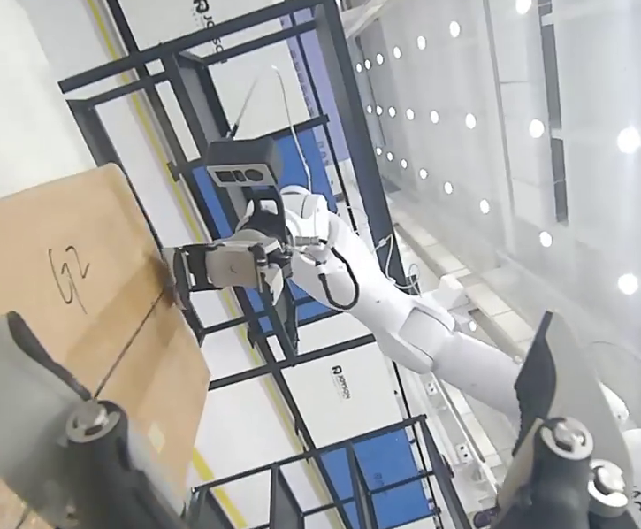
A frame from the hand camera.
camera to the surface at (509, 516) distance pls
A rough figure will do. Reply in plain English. Along the camera's viewing axis, the surface at (509, 516) is 6 cm out.
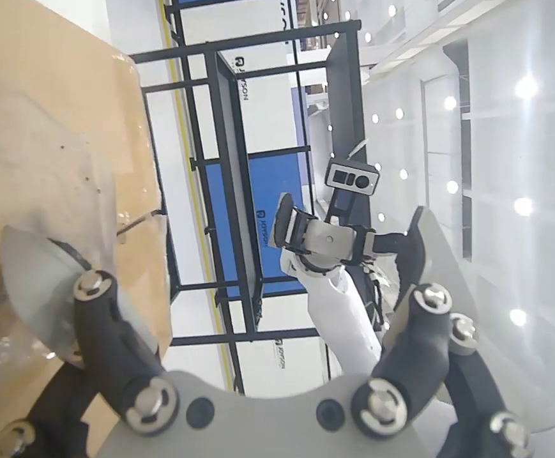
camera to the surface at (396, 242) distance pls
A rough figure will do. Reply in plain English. Along the camera's viewing axis, the surface at (396, 242) is 31 cm out.
